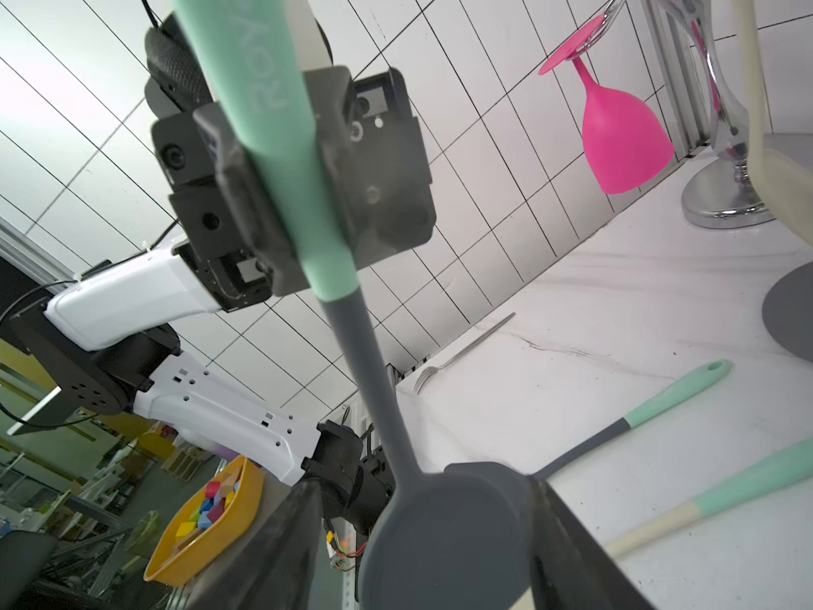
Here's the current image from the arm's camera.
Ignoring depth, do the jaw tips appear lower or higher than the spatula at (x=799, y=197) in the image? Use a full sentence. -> In the image, the jaw tips appear lower than the spatula at (x=799, y=197).
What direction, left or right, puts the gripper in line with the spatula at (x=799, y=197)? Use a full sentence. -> The side of the gripper that the spatula at (x=799, y=197) is on is the right.
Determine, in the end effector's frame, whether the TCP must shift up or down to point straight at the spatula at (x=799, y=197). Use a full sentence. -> For pointing at the spatula at (x=799, y=197), the required vertical shift in gripper coordinates is up.
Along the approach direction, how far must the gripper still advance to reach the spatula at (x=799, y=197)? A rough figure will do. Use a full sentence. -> The spatula at (x=799, y=197) lies ahead of the gripper tips, along the gripper axis, by 20 centimeters.
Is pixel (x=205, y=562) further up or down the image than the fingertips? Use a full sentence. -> Pixel (x=205, y=562) is further down in the image.
